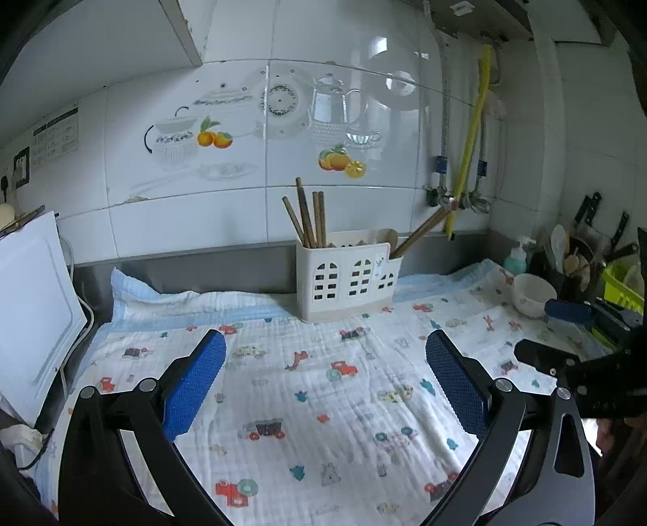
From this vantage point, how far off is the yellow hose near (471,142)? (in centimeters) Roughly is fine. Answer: approx. 46 centimeters
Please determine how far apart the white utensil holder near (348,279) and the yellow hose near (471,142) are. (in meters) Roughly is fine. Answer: approx. 0.43 meters
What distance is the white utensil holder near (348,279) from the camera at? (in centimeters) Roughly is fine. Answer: approx. 41 centimeters
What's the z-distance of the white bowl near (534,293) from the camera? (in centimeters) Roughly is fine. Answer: approx. 45 centimeters
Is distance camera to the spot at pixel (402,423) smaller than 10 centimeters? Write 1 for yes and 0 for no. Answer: 0
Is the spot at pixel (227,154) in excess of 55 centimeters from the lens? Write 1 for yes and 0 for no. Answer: 0
